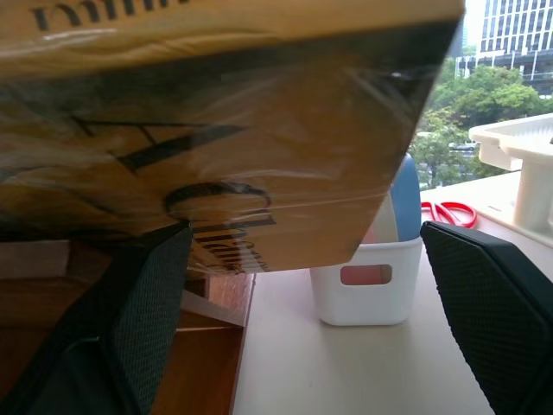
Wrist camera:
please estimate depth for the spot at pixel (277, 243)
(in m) about 0.131 meters
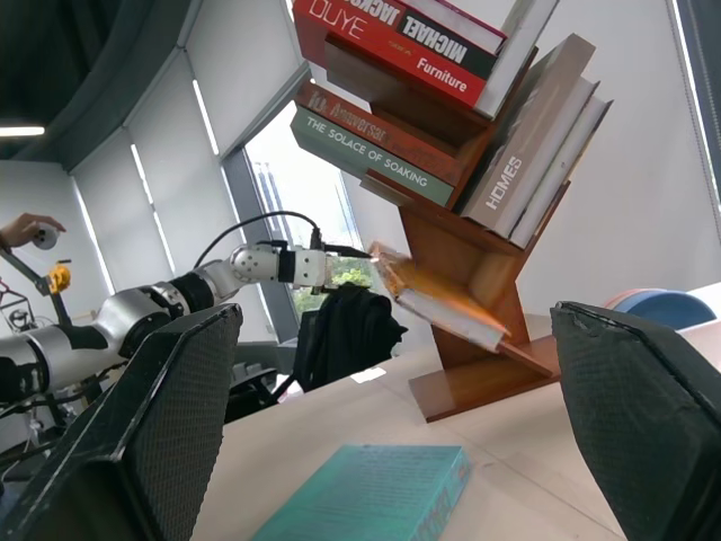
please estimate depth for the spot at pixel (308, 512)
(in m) about 0.449 meters
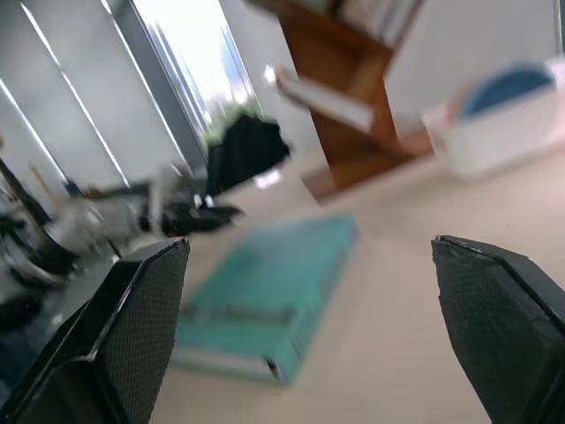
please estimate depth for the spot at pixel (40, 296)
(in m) about 0.462 meters
